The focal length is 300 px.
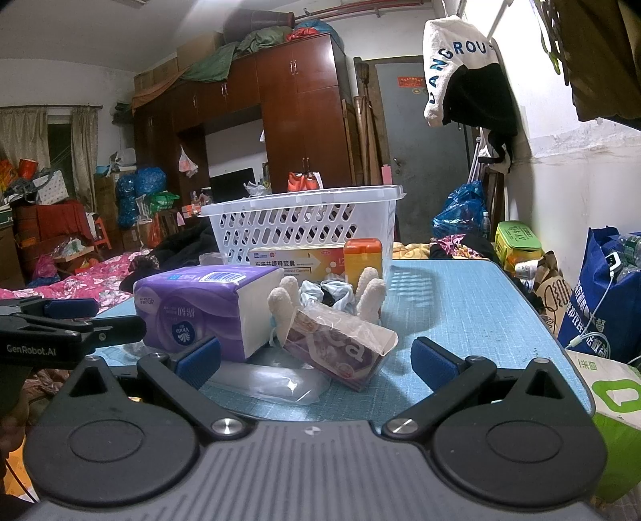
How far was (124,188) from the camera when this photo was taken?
284.6 centimetres

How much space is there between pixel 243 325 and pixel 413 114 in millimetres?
2815

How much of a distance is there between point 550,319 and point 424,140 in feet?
7.223

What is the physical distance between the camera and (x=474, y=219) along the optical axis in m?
1.480

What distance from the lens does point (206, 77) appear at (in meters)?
2.529

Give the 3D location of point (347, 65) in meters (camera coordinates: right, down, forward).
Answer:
(0.323, -2.123, 2.614)

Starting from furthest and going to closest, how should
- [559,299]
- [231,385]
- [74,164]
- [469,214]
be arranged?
[74,164] > [469,214] > [559,299] > [231,385]

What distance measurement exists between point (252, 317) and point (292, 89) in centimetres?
273.4

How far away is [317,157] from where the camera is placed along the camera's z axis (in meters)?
2.528

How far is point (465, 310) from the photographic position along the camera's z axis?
29.5cm

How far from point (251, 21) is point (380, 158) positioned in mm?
2056

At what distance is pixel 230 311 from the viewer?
8.46 inches

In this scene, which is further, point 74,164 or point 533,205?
point 74,164

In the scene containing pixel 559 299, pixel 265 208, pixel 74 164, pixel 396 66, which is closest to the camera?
pixel 265 208

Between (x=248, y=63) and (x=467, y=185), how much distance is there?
2.335m

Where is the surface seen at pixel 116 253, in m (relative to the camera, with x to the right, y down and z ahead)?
(-2.417, -0.165, 3.012)

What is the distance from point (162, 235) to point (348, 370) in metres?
3.247

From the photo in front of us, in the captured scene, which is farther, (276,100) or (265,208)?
(276,100)

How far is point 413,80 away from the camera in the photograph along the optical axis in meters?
2.316

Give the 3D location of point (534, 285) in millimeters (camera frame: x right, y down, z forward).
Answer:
(810, 65, 898)

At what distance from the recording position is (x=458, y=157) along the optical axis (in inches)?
96.04

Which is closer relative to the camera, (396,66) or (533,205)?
(533,205)

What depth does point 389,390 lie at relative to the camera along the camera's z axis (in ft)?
0.642
